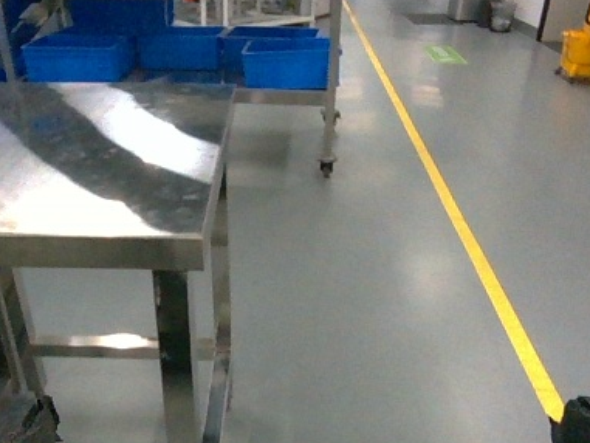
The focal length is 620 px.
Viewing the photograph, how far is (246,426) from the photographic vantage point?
143.6 centimetres

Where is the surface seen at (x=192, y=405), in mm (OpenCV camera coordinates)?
(-119, 214, 703)

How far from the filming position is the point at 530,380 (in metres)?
1.653

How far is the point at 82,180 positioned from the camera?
28.90 inches

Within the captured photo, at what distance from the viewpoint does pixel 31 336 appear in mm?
1367

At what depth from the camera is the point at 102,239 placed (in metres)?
0.599

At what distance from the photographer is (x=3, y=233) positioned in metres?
0.600

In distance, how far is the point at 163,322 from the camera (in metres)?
0.651

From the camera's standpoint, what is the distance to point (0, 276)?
4.184 ft

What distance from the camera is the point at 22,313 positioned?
4.351ft

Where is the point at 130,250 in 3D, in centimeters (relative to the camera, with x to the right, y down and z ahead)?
(-16.2, 2.9, 60.3)
